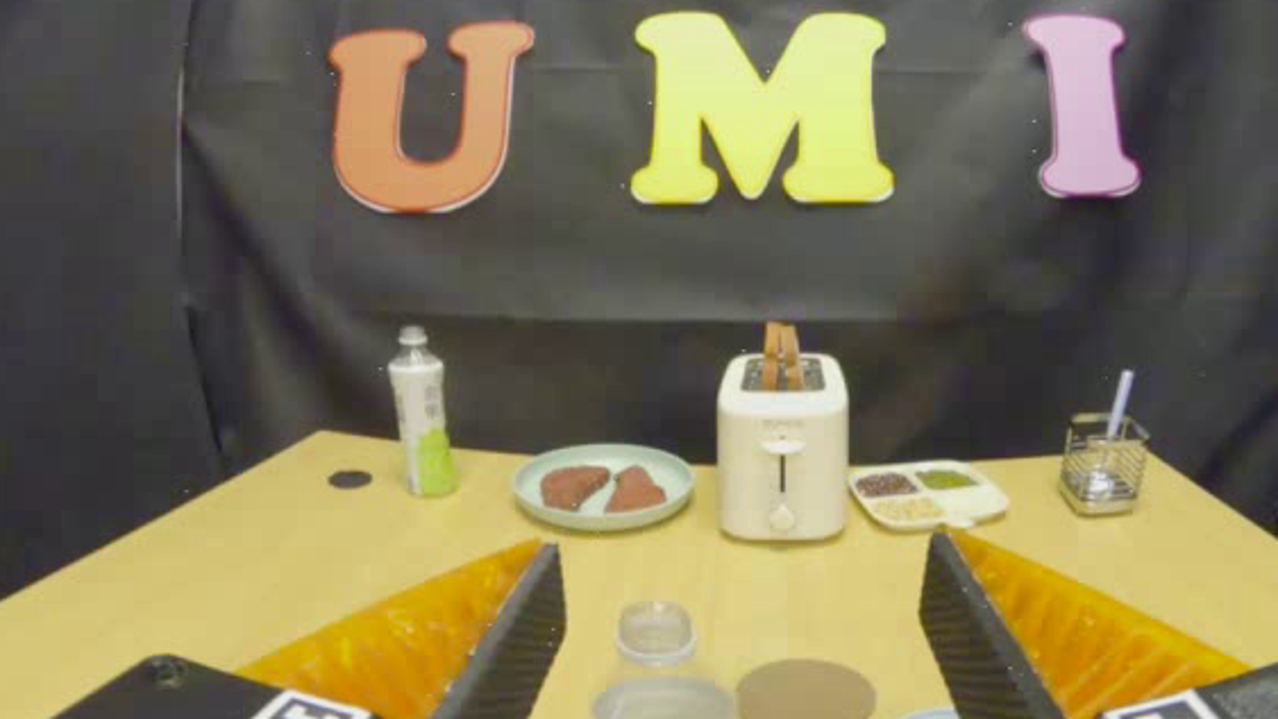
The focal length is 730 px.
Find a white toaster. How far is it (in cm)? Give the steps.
Position in the image: (779, 427)
Edge pixels: (718, 447), (845, 447)
Size in pixels = 845 - 718 = 127 px
Physical size ≈ 11.9 cm
Distance from the camera = focal length × physical size / size in pixels = 730 × 11.9 / 127 = 68.4 cm
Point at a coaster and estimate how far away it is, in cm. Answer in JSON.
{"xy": [800, 699], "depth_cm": 39.7}
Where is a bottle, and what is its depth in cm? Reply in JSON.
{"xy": [659, 711], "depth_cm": 20.7}
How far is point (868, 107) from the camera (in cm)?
95.3
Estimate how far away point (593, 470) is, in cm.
80.0
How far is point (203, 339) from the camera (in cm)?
91.5
